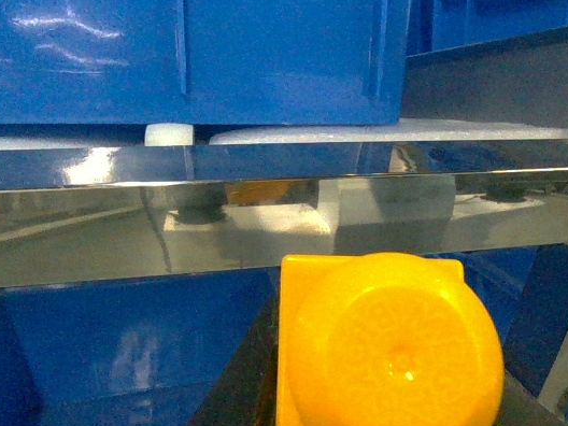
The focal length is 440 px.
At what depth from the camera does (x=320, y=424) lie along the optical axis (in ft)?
0.203

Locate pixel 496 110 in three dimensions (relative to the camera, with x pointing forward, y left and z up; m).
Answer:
(0.308, -0.154, 0.075)

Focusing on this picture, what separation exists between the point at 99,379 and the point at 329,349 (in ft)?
2.030

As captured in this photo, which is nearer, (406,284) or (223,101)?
(406,284)

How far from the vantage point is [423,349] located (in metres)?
0.059

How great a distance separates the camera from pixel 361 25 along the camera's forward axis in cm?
22.1

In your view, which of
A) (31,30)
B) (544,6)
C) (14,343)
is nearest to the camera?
(31,30)

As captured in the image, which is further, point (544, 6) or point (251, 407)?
point (544, 6)

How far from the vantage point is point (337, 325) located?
0.199ft

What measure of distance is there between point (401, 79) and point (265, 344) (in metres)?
0.204

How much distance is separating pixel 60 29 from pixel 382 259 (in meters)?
0.197

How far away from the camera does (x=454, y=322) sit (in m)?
0.060

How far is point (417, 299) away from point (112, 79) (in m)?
0.194

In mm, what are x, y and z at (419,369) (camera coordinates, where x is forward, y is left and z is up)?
(59, -19, -22)

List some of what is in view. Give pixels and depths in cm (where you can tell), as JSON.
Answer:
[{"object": "yellow block", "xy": [385, 363], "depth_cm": 5.9}, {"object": "steel shelf rail", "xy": [279, 217]}]

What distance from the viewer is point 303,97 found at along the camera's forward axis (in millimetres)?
228

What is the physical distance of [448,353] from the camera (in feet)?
0.194

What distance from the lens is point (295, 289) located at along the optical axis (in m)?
0.077
